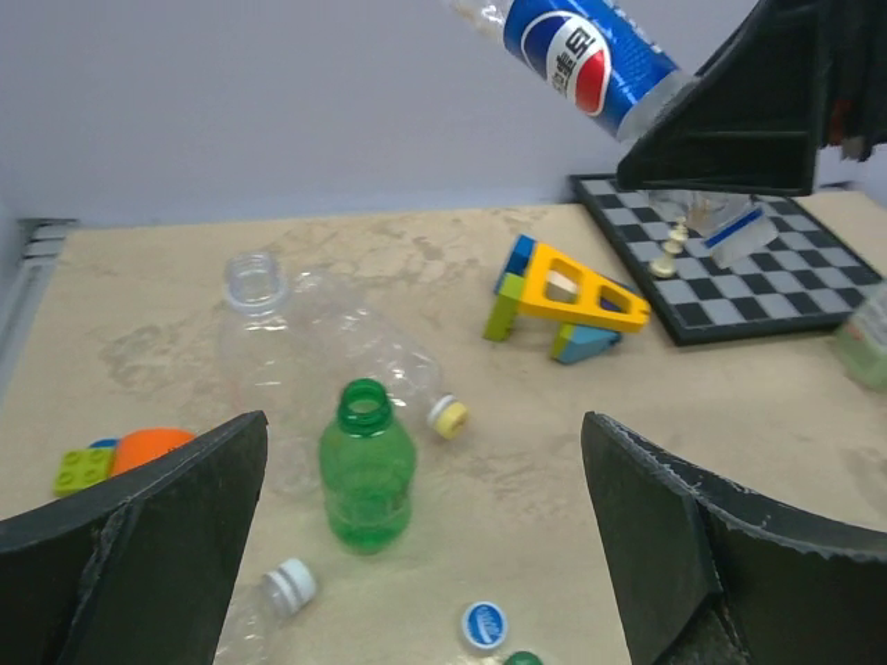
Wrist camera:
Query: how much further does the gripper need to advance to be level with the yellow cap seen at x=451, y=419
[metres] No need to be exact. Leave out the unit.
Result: 0.15
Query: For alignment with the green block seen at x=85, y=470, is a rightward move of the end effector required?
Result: No
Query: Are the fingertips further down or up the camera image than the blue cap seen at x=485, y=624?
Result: Up
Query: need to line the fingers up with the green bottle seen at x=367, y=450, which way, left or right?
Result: left
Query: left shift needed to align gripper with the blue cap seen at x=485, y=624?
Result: No
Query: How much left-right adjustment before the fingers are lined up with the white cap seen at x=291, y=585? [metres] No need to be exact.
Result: left 0.09
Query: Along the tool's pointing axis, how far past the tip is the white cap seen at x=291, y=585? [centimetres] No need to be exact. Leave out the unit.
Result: 3
